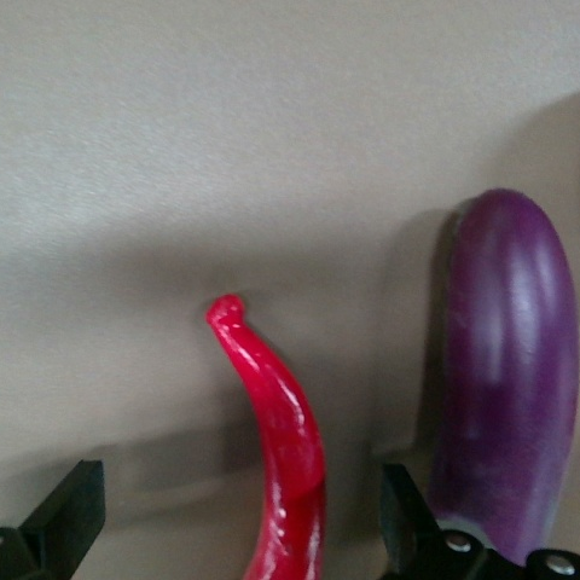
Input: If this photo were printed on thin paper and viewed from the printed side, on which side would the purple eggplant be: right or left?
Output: Right.
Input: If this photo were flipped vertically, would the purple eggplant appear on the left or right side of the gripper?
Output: Right.
